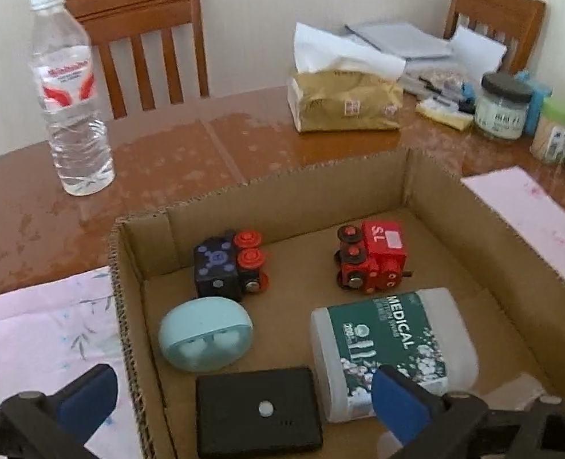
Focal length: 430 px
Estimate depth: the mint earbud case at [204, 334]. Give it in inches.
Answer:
That's 9.6 in.
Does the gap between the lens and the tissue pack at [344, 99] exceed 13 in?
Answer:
Yes.
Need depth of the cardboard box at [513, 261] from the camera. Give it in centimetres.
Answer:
About 26.1 cm from the camera.
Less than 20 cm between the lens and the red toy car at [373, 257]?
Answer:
No.
